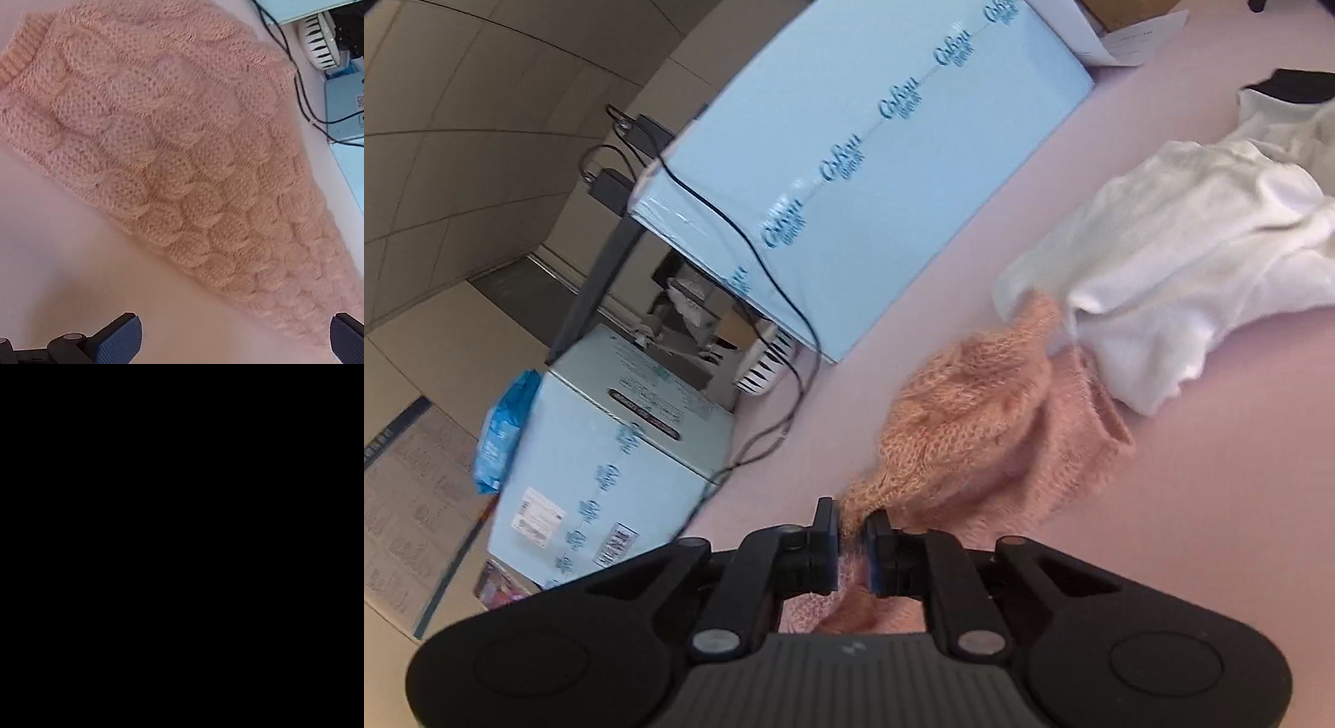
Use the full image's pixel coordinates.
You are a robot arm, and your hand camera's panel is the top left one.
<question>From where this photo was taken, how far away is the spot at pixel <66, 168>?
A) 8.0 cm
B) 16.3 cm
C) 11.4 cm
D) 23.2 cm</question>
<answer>B) 16.3 cm</answer>
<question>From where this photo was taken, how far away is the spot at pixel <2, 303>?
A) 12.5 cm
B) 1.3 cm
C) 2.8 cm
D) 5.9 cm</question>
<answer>A) 12.5 cm</answer>
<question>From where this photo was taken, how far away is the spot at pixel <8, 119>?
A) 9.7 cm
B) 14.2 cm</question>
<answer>B) 14.2 cm</answer>
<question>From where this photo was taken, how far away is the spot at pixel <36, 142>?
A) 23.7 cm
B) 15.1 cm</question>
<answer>B) 15.1 cm</answer>
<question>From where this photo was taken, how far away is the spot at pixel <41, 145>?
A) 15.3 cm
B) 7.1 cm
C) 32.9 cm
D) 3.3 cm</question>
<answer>A) 15.3 cm</answer>
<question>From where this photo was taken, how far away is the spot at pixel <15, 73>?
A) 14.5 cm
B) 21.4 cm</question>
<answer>A) 14.5 cm</answer>
